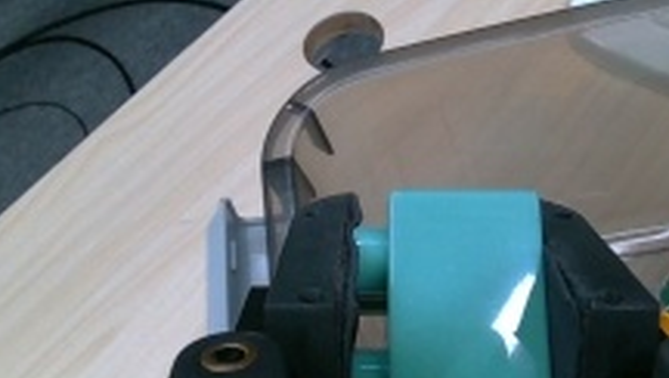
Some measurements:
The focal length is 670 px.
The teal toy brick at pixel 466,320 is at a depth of 8.8 cm.
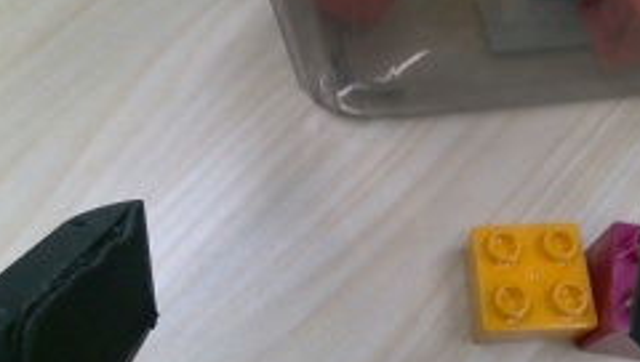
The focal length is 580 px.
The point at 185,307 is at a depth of 18.9 cm.
